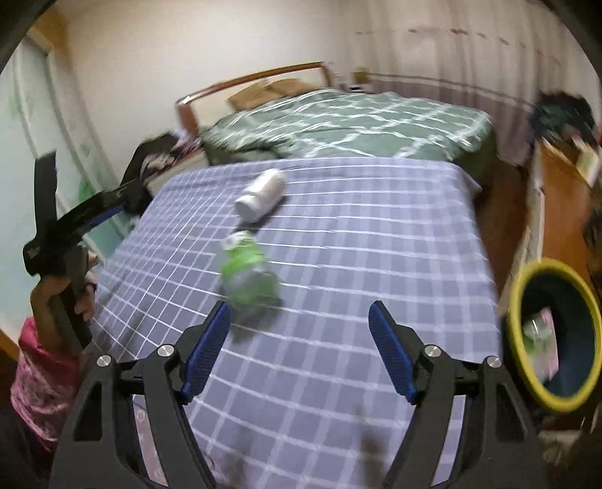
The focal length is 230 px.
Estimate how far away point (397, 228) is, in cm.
25.5
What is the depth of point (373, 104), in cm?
152.3
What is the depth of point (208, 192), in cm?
43.6
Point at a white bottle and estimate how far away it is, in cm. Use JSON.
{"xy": [262, 194], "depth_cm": 30.5}
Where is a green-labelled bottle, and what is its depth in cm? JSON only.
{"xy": [248, 271], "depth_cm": 19.1}
